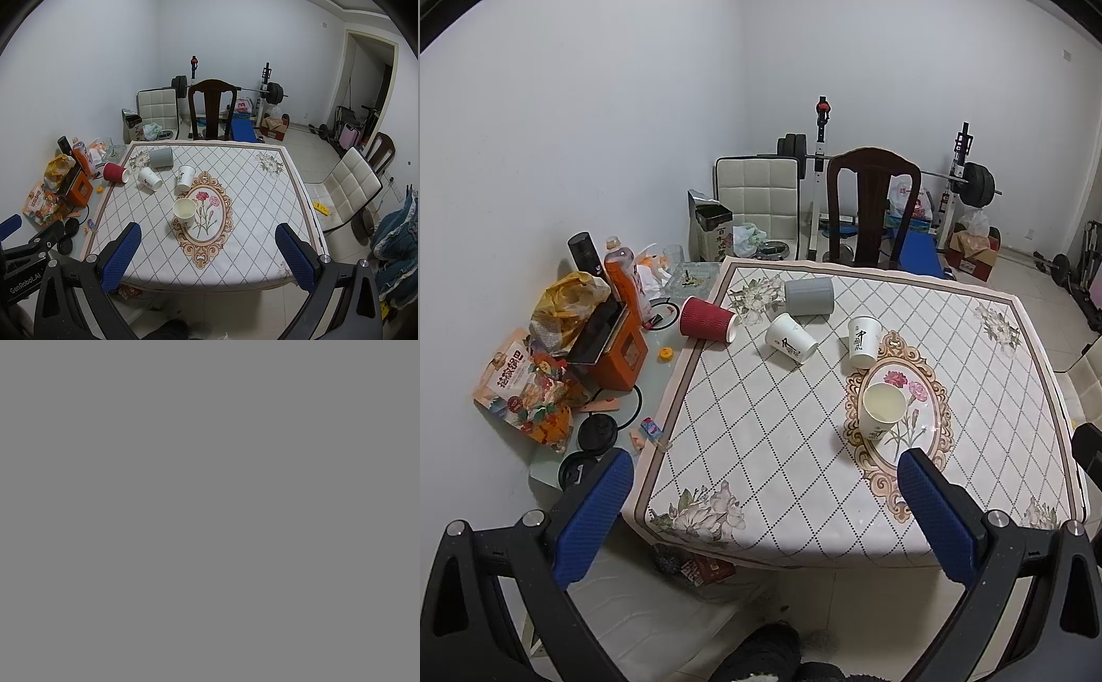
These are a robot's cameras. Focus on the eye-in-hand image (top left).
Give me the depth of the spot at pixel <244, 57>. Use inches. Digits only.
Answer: 70.2
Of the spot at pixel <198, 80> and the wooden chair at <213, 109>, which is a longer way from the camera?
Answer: spot at pixel <198, 80>
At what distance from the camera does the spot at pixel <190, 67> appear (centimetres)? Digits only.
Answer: 192.0
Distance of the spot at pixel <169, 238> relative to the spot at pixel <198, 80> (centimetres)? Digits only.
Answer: 227.1
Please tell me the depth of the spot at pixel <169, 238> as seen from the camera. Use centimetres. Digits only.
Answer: 50.1
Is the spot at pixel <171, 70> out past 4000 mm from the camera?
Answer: no
